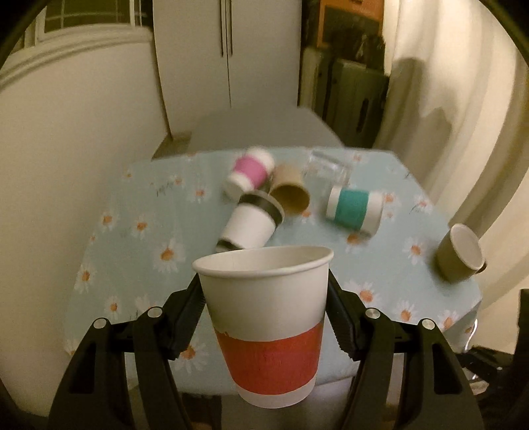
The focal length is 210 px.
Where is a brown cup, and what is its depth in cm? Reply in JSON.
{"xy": [287, 189], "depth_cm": 33.8}
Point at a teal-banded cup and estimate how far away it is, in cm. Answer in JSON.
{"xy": [357, 209], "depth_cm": 29.7}
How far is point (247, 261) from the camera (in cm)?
13.6
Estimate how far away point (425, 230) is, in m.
0.332
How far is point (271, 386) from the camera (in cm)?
7.9
